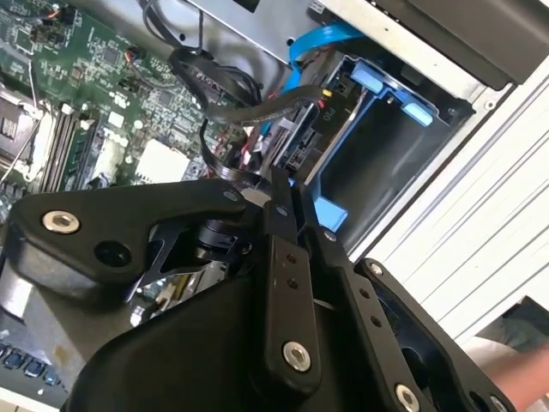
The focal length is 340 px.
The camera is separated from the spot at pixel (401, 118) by 250 mm.
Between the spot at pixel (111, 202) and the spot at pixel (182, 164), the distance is 269 mm.
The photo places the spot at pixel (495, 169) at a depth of 341 mm.
